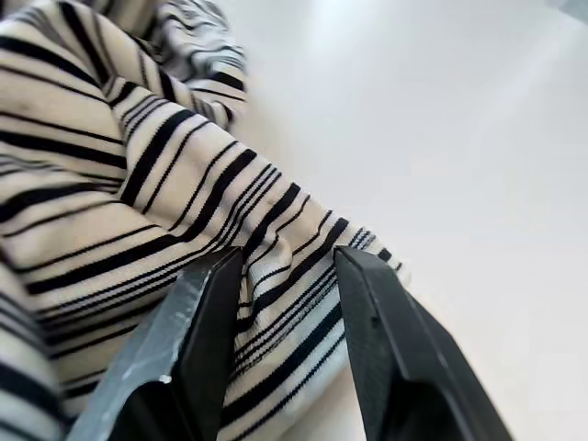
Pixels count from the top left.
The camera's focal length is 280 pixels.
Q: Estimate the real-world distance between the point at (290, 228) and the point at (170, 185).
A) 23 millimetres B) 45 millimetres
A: B)
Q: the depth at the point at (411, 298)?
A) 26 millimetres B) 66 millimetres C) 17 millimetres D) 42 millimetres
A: B)
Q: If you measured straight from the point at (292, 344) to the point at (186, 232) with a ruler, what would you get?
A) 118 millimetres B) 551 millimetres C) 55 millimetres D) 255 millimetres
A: C)
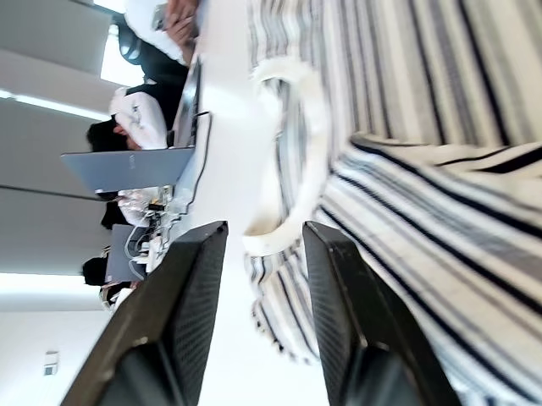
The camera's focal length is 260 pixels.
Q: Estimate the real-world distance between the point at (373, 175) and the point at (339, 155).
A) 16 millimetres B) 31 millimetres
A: B)
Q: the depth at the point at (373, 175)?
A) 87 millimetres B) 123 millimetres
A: B)
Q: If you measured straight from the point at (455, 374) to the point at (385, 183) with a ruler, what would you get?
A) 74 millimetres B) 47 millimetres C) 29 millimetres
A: A)
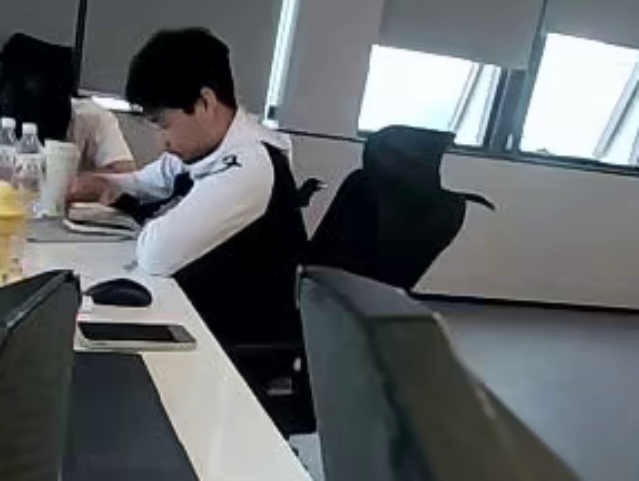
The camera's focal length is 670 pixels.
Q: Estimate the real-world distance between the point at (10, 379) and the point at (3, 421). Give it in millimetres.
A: 5 millimetres
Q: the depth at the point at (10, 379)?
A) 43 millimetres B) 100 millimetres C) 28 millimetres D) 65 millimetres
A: D)
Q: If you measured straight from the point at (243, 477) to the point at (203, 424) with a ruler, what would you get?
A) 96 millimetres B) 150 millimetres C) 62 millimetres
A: A)
